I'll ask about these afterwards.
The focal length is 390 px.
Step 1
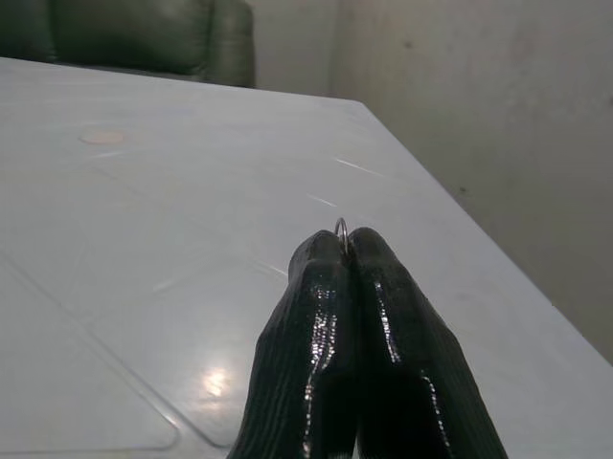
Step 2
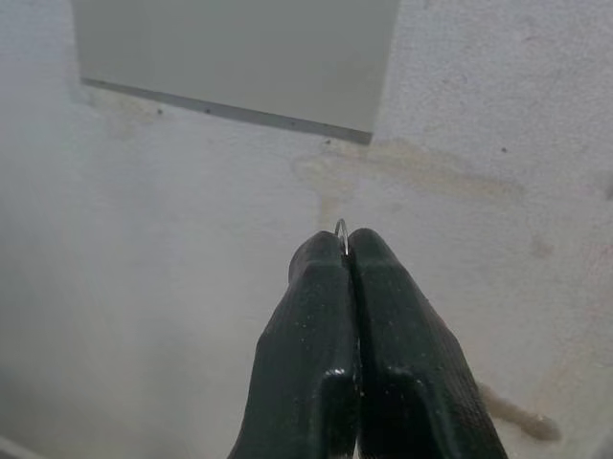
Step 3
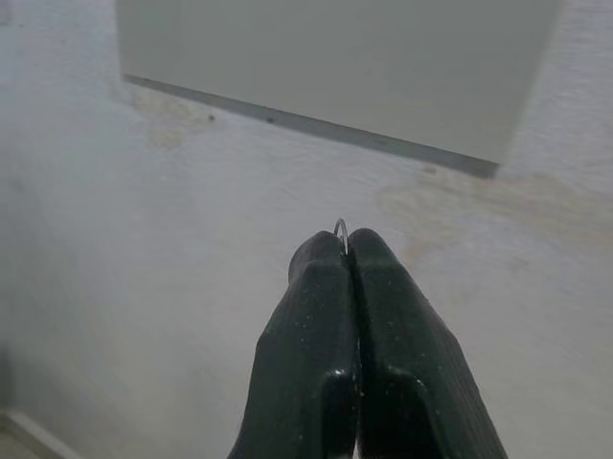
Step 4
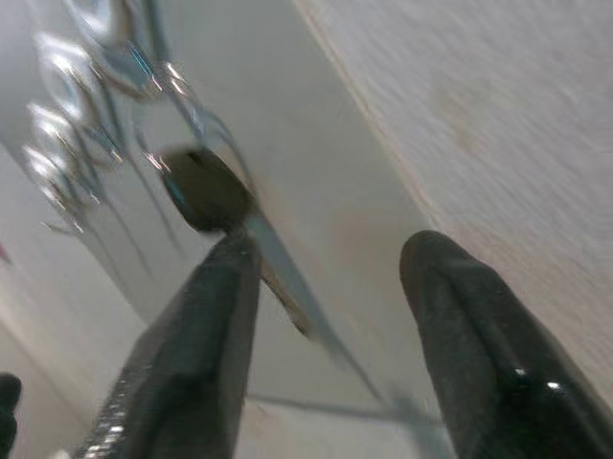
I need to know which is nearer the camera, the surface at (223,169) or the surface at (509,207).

surface at (509,207)

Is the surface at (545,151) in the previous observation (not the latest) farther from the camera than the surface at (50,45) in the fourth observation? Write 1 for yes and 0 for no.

1

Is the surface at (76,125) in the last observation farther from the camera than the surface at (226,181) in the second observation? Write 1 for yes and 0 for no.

0

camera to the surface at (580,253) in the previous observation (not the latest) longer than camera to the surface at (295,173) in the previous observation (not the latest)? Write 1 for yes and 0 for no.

0

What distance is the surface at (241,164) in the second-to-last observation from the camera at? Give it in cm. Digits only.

30.8

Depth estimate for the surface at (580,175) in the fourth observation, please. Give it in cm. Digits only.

8.0

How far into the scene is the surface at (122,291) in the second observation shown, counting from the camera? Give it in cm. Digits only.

47.5

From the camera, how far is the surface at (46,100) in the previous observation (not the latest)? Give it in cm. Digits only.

38.4

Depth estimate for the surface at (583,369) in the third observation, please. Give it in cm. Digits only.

25.0

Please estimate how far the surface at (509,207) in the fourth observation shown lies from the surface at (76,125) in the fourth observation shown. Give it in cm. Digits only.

21.8

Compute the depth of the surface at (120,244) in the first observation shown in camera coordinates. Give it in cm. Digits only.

25.5

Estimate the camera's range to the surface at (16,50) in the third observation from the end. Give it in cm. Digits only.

38.2

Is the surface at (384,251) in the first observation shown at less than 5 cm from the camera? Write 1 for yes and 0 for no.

0

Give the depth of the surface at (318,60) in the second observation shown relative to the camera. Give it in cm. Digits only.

29.0

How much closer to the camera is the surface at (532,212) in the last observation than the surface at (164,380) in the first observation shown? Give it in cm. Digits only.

7.9

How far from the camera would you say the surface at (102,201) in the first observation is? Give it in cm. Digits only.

30.5

